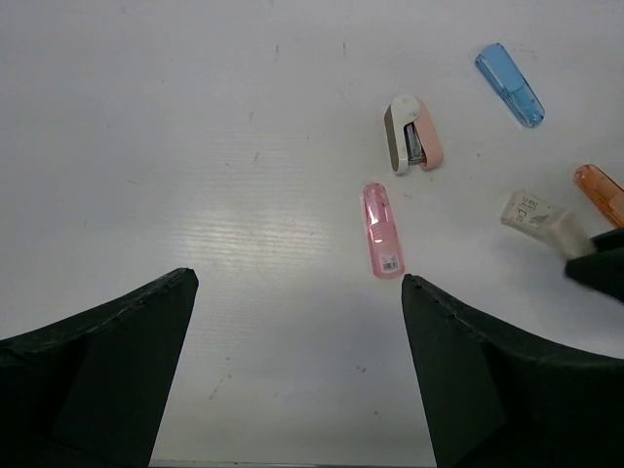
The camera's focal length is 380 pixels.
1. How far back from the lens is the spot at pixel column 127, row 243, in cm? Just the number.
34.2
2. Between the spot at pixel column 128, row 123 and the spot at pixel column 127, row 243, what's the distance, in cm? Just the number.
11.1
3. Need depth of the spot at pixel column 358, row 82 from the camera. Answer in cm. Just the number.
35.8
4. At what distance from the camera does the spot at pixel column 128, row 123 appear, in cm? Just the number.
35.1
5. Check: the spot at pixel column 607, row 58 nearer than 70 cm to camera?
yes
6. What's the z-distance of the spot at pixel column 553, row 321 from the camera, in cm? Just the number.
34.1
